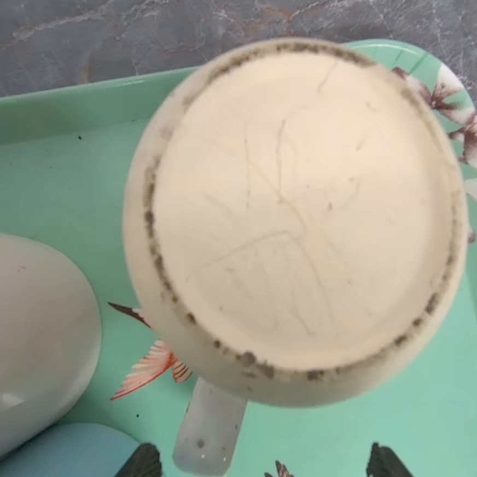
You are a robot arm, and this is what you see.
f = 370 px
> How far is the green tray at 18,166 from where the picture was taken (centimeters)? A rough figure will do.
~17 cm
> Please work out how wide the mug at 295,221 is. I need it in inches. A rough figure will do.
~3 in
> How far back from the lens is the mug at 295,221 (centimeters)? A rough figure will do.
~8 cm
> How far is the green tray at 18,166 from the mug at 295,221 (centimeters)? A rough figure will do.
~15 cm
